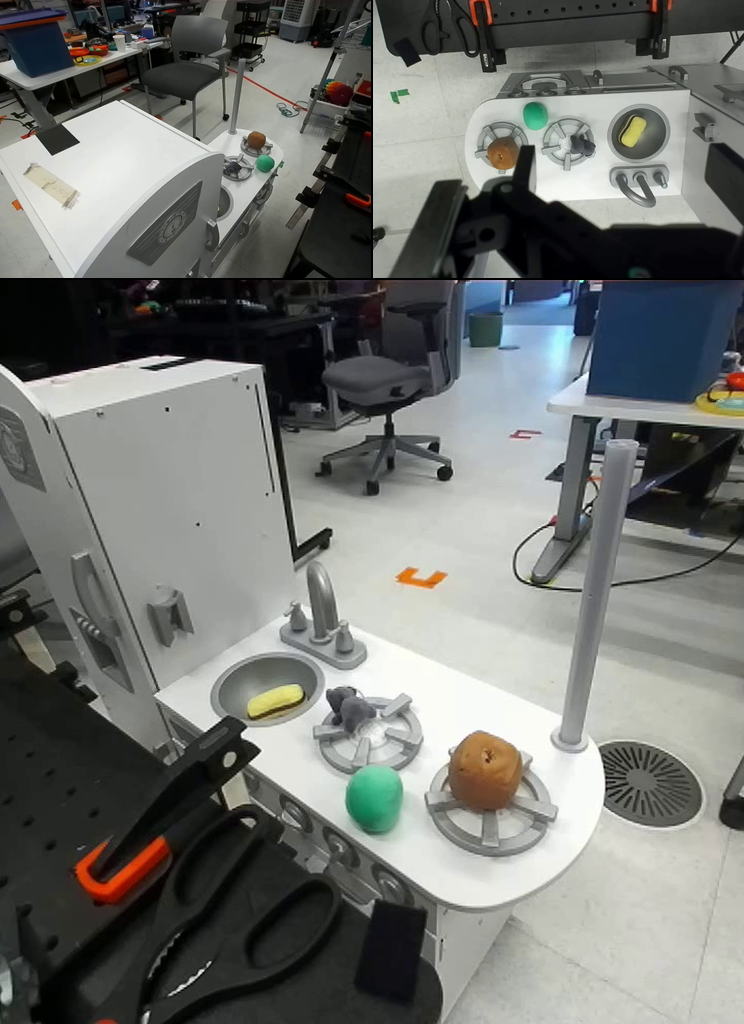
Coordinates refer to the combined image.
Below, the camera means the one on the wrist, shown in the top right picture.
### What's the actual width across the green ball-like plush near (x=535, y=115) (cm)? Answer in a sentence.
The green ball-like plush near (x=535, y=115) is approximately 6 cm in width.

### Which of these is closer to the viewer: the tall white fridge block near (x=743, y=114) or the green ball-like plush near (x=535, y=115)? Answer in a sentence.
Measured from the camera, the closer of the tall white fridge block near (x=743, y=114) and the green ball-like plush near (x=535, y=115) is the tall white fridge block.

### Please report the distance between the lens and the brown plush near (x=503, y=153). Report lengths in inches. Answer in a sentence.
From the lens, the brown plush near (x=503, y=153) is about 31 in away.

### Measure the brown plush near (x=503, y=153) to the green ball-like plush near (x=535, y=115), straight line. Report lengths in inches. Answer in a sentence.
The brown plush near (x=503, y=153) and the green ball-like plush near (x=535, y=115) sit about 5 in from each other.

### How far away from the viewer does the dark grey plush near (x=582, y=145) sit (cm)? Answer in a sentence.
The z-distance from the camera to the dark grey plush near (x=582, y=145) is 82 cm.

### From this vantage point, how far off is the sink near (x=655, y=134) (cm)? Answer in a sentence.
The sink near (x=655, y=134) lies at roughly 84 cm from the camera.

